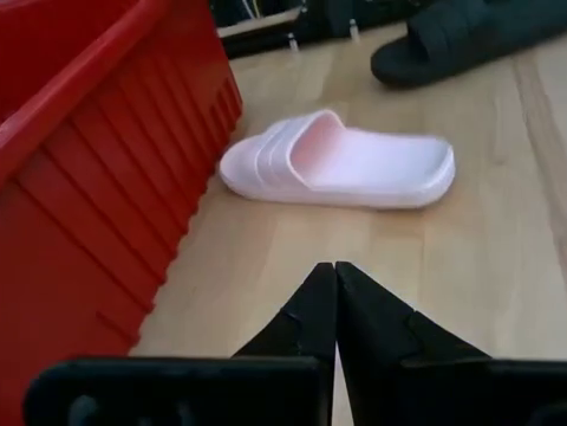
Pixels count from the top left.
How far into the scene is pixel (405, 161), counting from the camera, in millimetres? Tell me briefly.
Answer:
Pixel (405, 161) has a depth from the camera of 349 mm.
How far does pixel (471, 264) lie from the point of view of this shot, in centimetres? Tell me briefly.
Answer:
Pixel (471, 264) appears at a camera distance of 29.0 cm.
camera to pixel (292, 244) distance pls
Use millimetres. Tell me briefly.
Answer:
Pixel (292, 244) lies at roughly 360 mm from the camera.
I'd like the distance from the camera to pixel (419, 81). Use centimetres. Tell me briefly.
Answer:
Pixel (419, 81) has a depth from the camera of 46.3 cm.
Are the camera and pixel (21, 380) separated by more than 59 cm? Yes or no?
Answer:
No.
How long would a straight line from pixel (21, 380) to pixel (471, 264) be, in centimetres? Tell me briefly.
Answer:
distance from pixel (21, 380) to pixel (471, 264) is roughly 32.8 cm
